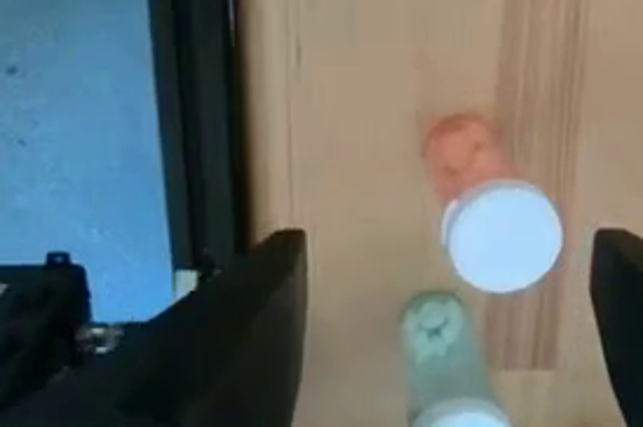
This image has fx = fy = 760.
If this photo were printed mirror-reversed across a two-page spread, which page would the small teal bottle at (456, 416) be on, left or right?
left
Suppose someone pokes the small pink bottle at (503, 226) so it slides right in the picture; does it go away from the centre or toward the centre of the frame?
away from the centre
